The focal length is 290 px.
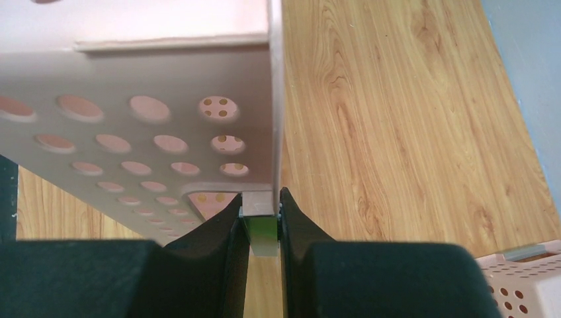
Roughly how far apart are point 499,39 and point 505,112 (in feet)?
0.464

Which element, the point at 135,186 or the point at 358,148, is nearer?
the point at 135,186

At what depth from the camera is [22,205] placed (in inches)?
10.31

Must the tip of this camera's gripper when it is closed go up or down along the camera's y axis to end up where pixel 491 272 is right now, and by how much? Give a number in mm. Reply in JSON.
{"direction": "down", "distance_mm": 123}

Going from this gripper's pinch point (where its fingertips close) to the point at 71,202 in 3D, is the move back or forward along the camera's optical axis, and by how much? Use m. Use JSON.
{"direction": "forward", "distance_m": 0.124}

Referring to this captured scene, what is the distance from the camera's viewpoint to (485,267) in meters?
0.368

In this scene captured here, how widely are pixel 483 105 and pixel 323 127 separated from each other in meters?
0.297

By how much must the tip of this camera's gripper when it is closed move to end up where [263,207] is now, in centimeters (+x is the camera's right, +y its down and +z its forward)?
(0.0, 0.0, -3.7)

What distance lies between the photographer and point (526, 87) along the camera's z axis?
471 millimetres

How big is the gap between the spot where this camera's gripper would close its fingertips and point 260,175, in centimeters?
5.0

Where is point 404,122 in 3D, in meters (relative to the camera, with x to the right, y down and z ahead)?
(0.183, -0.050, 0.409)

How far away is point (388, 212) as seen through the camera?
36.5 cm

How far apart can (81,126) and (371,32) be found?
0.450 meters

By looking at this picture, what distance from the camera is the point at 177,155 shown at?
0.090m

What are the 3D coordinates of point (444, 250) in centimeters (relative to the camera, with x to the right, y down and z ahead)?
(2.0, 1.1, 3.4)

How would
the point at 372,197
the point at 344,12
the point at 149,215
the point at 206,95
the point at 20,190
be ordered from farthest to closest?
the point at 344,12
the point at 372,197
the point at 20,190
the point at 149,215
the point at 206,95

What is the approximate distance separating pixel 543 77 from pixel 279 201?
557 mm

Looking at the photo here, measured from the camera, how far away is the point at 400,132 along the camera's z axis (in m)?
0.402

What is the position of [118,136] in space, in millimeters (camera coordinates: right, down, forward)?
(-45, -6, 79)

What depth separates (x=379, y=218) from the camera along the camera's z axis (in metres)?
0.360

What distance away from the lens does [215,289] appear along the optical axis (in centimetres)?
5.9

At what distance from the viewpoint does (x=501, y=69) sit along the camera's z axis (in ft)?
1.624

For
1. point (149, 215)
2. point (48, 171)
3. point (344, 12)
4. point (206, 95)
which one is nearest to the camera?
point (206, 95)

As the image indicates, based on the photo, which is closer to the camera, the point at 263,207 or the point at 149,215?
the point at 263,207

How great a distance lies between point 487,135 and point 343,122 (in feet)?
0.833

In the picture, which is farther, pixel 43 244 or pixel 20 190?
pixel 20 190

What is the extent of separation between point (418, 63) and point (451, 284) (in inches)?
19.24
